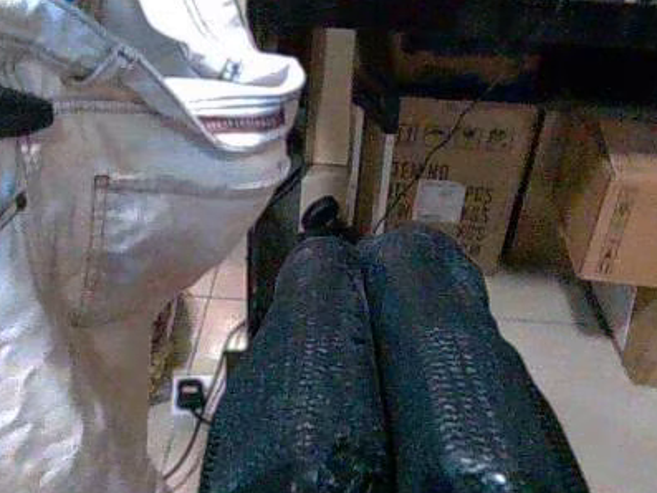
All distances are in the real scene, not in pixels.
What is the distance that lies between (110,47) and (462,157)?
95.6 cm

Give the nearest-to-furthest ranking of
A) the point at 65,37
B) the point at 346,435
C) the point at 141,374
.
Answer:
the point at 346,435, the point at 65,37, the point at 141,374

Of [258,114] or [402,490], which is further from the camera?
[258,114]

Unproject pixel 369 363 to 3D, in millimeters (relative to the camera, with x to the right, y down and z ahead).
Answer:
(4, 12, 70)

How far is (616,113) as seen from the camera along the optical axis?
1.108 metres

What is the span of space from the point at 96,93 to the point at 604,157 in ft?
2.791

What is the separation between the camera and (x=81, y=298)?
17.58 inches

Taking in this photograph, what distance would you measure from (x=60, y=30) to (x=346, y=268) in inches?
12.76

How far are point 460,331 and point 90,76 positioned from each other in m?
0.352

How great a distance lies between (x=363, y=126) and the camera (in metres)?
1.184

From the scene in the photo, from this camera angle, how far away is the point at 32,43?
342mm

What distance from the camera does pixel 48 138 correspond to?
37.6cm

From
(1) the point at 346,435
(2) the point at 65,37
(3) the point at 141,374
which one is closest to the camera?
(1) the point at 346,435

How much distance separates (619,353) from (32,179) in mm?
1139

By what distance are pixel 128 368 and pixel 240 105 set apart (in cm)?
23.2

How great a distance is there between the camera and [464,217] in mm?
1316

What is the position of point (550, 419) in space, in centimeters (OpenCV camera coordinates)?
(2.1, 1.7, 6.7)

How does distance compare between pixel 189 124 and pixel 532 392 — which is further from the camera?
pixel 189 124

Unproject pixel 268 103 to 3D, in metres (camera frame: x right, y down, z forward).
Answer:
(-0.039, -0.094, 0.431)

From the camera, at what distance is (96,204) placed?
0.414m

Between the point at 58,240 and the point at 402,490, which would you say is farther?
the point at 58,240

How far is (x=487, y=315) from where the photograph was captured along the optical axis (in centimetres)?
7.6

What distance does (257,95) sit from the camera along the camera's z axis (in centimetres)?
42.9
